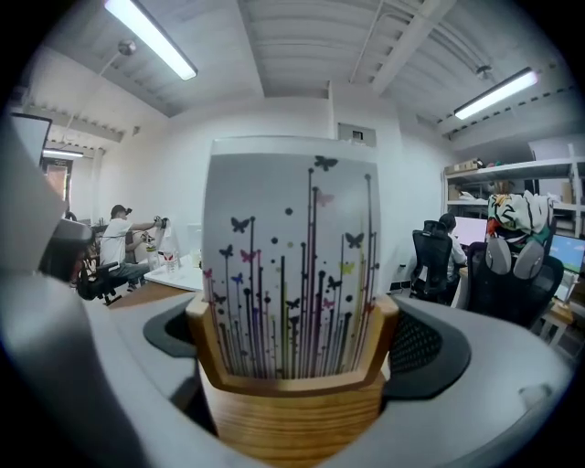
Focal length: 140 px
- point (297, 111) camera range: 58.7 inches
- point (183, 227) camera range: 67.3 inches
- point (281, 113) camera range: 58.9 inches
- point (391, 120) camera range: 51.7 inches
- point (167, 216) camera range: 66.2 inches
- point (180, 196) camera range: 64.9 inches
